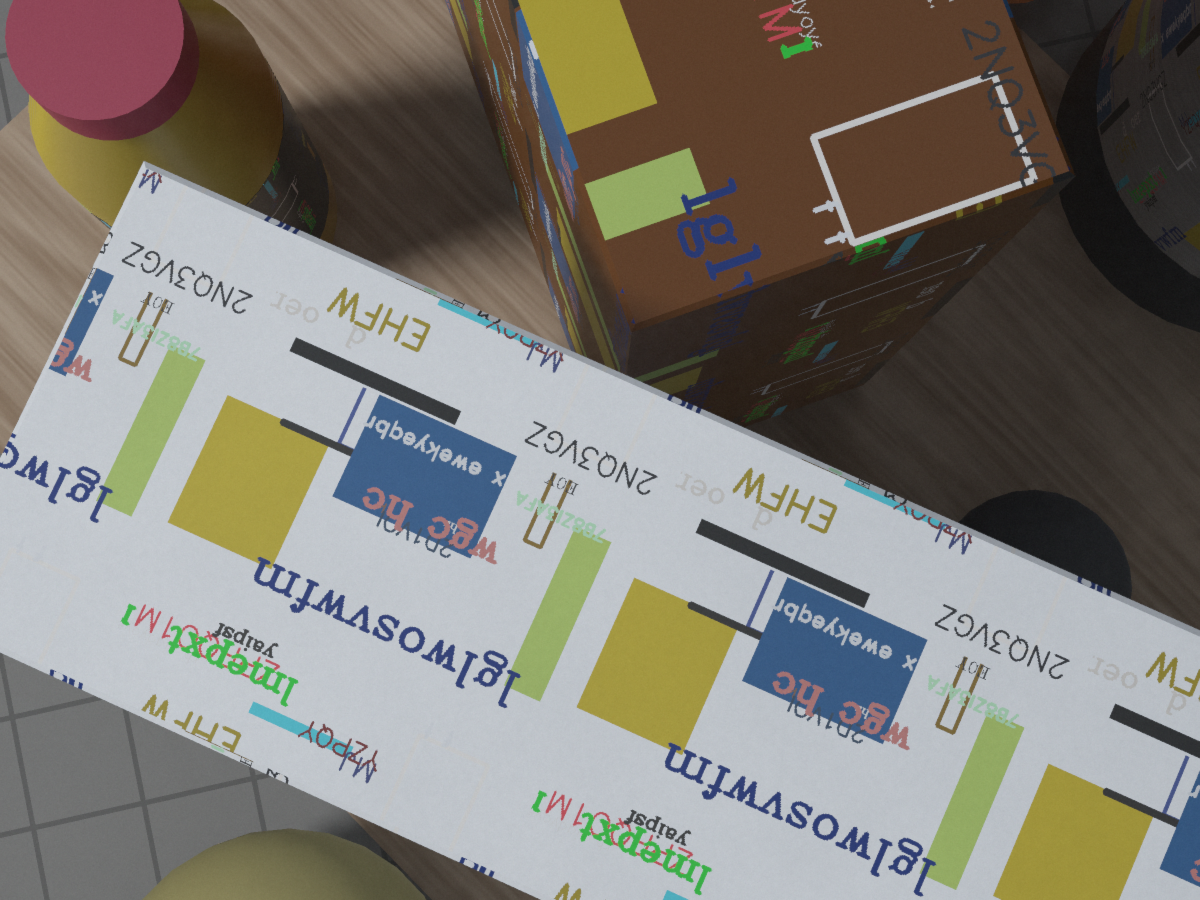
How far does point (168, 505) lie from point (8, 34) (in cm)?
13.4

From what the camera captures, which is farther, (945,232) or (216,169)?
(216,169)

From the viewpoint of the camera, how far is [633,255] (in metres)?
0.253

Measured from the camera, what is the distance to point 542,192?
1.123 ft

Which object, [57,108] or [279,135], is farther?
[279,135]

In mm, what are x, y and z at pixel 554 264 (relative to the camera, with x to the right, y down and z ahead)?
(-9, -37, 389)

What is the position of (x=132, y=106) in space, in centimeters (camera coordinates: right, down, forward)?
(-7.8, -5.7, 32.4)

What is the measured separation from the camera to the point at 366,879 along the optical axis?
0.393 m

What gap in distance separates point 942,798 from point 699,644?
3.3 centimetres

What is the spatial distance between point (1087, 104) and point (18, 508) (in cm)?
28.2

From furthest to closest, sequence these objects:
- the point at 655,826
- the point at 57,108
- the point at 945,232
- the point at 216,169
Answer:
the point at 216,169 > the point at 57,108 > the point at 945,232 > the point at 655,826

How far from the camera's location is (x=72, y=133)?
343mm

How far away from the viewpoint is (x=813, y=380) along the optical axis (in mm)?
402

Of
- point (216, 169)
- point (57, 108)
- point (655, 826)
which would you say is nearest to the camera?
point (655, 826)

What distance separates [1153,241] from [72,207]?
24.9 cm

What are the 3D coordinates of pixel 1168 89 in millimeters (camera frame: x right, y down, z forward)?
(110, -69, 373)

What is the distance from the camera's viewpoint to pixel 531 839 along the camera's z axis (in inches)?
8.74

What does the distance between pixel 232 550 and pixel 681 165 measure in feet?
0.257

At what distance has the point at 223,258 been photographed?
229mm

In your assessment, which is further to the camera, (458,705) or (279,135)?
(279,135)

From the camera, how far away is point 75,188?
14.19 inches

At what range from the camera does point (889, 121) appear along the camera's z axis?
25.5 centimetres

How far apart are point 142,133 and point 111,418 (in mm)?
122
